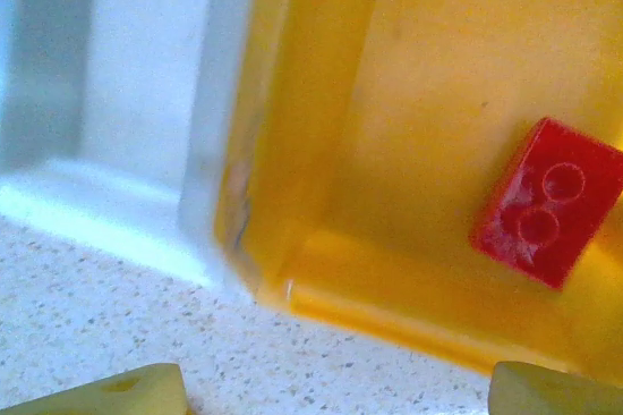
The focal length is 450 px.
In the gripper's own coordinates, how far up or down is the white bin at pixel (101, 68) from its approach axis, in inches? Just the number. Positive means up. 1.8
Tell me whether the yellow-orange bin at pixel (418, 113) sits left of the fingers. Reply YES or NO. NO
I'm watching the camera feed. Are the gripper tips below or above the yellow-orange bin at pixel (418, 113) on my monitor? below
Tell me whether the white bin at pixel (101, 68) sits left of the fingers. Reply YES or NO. YES
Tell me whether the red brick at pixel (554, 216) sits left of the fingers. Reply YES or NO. NO
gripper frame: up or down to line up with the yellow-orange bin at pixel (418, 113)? up
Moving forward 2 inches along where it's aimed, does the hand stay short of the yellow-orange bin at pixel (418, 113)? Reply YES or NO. YES
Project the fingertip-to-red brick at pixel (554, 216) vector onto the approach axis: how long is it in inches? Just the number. 2.1
